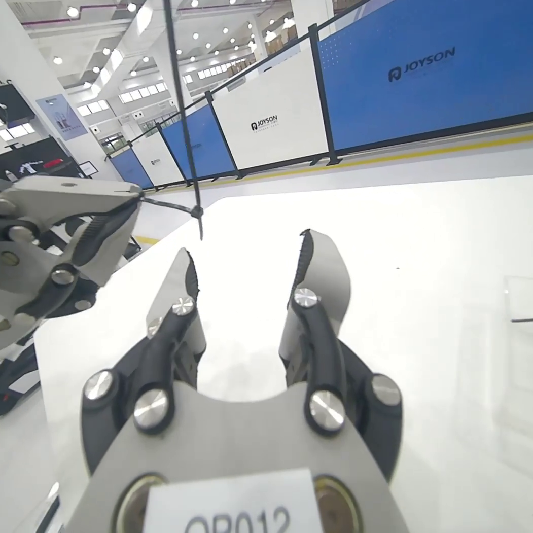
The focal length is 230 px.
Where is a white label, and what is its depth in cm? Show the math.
Location: (278, 502)
Edge pixels: (147, 500), (315, 500)
Size in pixels = 315 - 147 = 168 px
Actual size ≈ 3.2 cm
Distance = focal length × actual size / size in pixels = 230 × 3.2 / 168 = 4.4 cm
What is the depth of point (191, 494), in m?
0.043
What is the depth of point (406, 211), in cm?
34.1
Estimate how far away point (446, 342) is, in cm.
19.4
